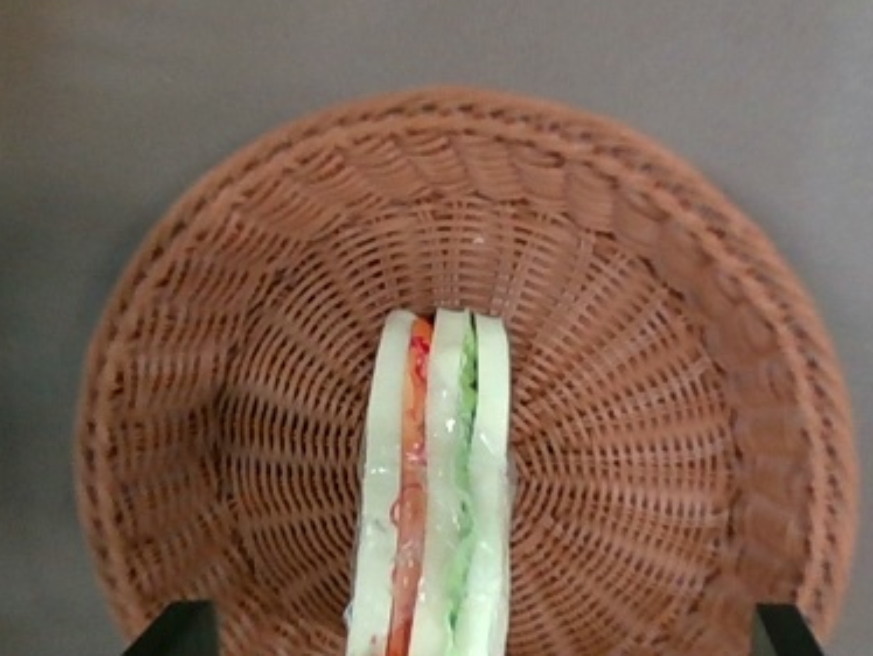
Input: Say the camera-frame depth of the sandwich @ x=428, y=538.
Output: 30.3 centimetres
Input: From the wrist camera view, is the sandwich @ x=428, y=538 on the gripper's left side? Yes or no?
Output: Yes
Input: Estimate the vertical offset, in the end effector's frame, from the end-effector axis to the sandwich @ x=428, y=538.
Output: Down 4.1 centimetres
